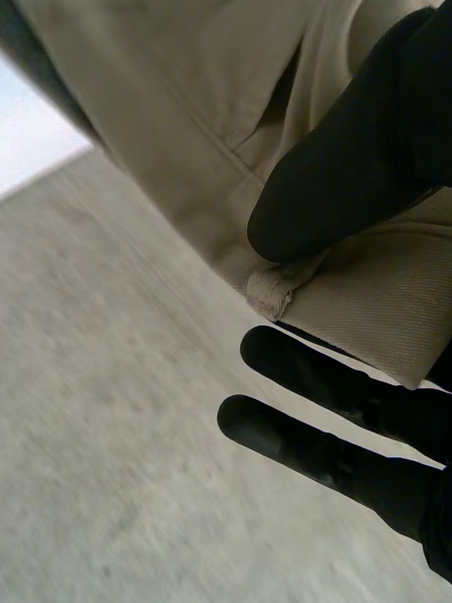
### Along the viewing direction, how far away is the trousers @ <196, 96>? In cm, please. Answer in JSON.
{"result_cm": 14.4}

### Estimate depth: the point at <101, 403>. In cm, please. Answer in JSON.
{"result_cm": 65.2}

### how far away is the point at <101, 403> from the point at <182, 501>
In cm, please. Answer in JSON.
{"result_cm": 21.0}

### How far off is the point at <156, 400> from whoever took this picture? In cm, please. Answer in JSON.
{"result_cm": 67.6}

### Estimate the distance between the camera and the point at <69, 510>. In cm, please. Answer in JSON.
{"result_cm": 59.7}

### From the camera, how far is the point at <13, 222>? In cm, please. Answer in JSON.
{"result_cm": 69.6}

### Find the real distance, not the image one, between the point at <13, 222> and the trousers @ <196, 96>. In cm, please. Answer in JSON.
{"result_cm": 66.9}

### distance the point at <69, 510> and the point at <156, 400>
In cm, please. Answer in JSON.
{"result_cm": 20.8}

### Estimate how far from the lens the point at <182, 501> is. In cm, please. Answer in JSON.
{"result_cm": 64.3}

